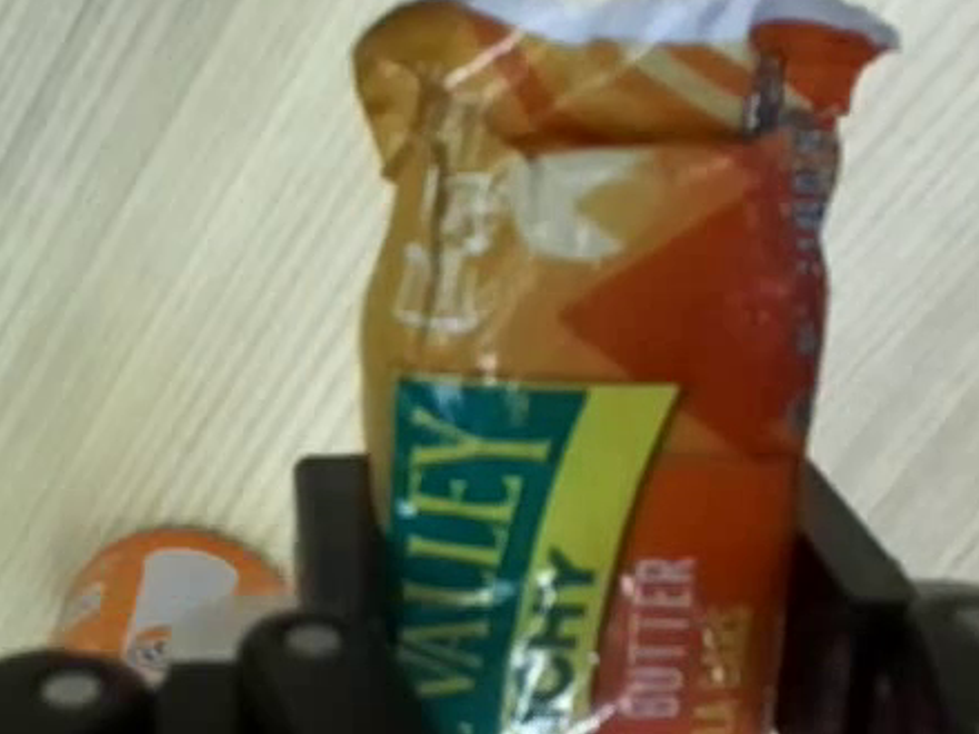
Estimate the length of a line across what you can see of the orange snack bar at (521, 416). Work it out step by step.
Actual span: about 3.9 cm
Edge pixels: (364, 389), (801, 465)
Span in pixels = sqrt((801 - 364)^2 + (465 - 389)^2) = 444 px
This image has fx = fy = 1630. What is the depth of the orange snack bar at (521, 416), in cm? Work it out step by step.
Distance = focal length * actual span / span in pixels = 1630 * 3.9 / 444 = 14.3 cm
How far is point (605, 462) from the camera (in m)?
0.142
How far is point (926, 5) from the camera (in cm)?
32.5
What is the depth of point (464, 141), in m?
0.141
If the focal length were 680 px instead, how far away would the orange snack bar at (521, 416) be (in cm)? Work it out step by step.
Distance = focal length * actual span / span in pixels = 680 * 3.9 / 444 = 6.0 cm
